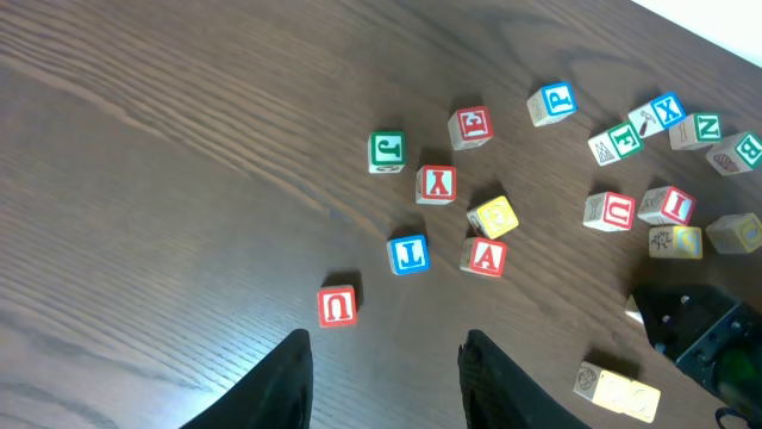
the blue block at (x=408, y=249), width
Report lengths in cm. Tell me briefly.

The blue block at (x=408, y=249) is approximately 3.3 centimetres in width.

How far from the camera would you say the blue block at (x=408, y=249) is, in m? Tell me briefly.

The estimated depth of the blue block at (x=408, y=249) from the camera is 0.332 metres.

